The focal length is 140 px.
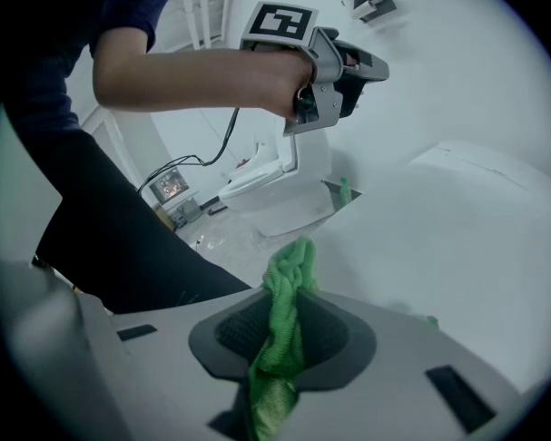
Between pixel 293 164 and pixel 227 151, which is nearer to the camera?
pixel 293 164

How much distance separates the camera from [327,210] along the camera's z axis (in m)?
0.994

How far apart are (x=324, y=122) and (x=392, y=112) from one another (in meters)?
0.665

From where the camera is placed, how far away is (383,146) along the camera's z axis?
55.5cm

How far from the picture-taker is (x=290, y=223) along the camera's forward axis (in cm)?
99.7

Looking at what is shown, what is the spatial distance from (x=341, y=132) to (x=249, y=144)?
1811 mm

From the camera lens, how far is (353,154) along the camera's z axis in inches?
31.33

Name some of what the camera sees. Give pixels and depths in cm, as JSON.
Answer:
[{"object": "green cloth", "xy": [282, 324], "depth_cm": 9.2}]

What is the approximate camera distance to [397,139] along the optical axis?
46.0 cm

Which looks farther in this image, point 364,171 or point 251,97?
point 364,171

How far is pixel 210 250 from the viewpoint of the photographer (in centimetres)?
129.9

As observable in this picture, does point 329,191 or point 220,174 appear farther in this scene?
point 220,174

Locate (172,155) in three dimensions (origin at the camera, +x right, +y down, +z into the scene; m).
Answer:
(-1.921, -1.191, 2.101)

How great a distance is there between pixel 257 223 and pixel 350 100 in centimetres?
95.2

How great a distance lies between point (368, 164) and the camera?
71.7cm

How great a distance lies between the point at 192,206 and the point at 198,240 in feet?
3.559

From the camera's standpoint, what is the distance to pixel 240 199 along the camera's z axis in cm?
84.2

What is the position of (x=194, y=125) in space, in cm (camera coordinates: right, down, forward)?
(-144.4, -165.7, 195.4)
